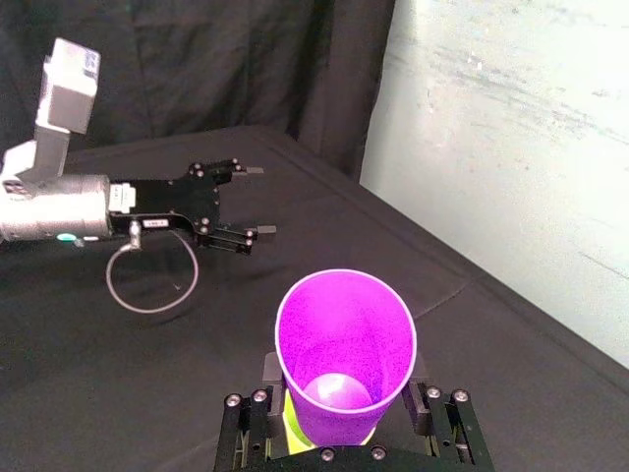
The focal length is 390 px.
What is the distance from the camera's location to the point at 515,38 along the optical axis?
653 mm

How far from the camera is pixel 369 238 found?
558 millimetres

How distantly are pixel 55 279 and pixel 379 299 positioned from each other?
41.8 centimetres

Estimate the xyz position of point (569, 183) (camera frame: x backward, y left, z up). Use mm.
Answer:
(-646, -423, 99)

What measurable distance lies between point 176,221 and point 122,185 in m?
0.059

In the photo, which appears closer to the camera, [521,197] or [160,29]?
[160,29]

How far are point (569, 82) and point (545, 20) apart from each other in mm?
106

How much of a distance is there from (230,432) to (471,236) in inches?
31.48

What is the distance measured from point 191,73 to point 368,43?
34.1 cm

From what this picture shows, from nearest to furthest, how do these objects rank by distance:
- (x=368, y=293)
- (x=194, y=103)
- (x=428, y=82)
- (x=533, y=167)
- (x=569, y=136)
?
(x=368, y=293) < (x=569, y=136) < (x=533, y=167) < (x=194, y=103) < (x=428, y=82)

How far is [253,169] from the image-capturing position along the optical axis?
41.9 centimetres

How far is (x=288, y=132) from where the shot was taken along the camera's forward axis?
912mm

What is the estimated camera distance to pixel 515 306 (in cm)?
47.0

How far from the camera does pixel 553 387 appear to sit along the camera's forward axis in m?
0.383

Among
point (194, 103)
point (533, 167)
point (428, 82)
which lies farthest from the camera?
point (428, 82)

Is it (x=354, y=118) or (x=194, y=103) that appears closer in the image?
(x=194, y=103)

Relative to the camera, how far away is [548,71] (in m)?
0.624

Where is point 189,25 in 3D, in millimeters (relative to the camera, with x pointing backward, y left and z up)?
(-666, 224, 377)

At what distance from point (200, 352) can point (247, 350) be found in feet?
0.150

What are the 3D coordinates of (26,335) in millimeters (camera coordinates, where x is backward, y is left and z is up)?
(-374, 285, -91)

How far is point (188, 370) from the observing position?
14.23 inches

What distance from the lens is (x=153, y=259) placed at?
478 mm

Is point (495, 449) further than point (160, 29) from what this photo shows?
No
